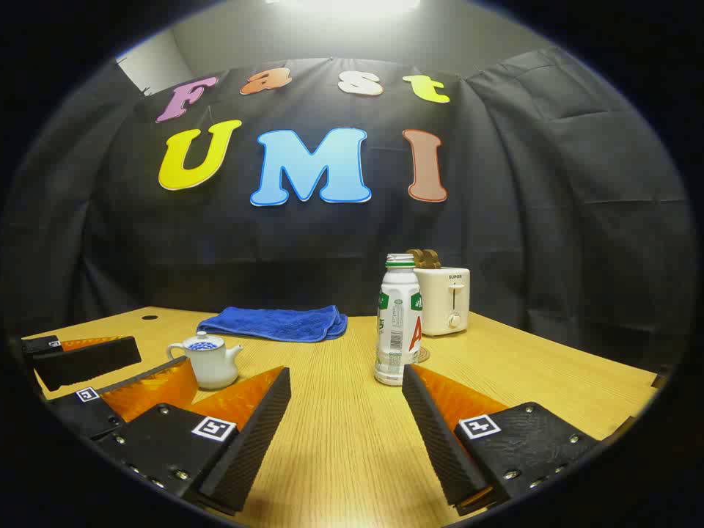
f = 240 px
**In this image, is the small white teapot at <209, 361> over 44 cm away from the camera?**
No.

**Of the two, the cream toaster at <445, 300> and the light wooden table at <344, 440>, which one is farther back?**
The cream toaster.

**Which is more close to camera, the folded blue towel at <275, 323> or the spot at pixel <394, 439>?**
The spot at pixel <394, 439>.

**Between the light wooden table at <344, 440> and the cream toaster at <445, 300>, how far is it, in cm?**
About 38.2 cm.

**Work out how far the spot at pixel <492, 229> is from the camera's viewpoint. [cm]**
About 73.2 cm.

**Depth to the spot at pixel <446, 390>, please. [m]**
About 0.102 m.

